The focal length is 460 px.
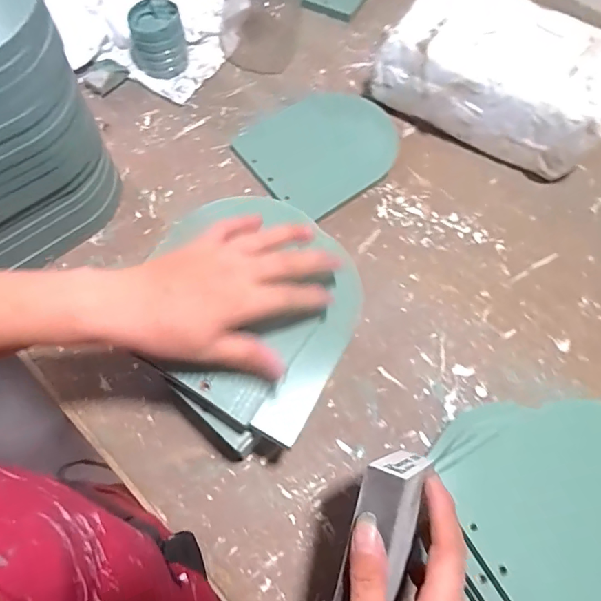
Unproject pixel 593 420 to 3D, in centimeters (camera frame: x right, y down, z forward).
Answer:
(22.3, 9.4, 36.6)

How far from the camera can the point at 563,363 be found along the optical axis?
1.562 feet

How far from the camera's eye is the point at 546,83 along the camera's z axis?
1.596ft

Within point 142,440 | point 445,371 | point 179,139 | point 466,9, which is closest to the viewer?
point 142,440

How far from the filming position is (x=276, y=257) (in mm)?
318

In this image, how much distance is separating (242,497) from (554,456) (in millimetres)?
257

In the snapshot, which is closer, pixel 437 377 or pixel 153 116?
pixel 437 377

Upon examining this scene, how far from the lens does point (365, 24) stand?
672mm

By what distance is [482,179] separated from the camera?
0.564 meters

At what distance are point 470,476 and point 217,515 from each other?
0.714ft

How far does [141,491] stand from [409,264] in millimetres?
359

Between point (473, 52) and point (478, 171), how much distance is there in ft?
0.410

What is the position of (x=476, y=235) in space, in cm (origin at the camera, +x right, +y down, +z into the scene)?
(19.3, -7.1, 53.3)

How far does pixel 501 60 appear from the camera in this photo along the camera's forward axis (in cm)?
49.7

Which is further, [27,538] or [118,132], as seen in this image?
[118,132]

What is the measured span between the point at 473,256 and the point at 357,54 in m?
0.323

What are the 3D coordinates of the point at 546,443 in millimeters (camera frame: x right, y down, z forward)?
(189, 112, 365)

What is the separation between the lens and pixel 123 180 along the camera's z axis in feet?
1.822

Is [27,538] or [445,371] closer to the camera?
[27,538]

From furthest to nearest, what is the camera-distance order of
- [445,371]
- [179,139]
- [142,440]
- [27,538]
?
[179,139] > [445,371] > [142,440] > [27,538]

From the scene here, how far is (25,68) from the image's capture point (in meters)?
0.337

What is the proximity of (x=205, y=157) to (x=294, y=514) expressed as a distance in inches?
16.41

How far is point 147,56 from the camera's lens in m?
0.590
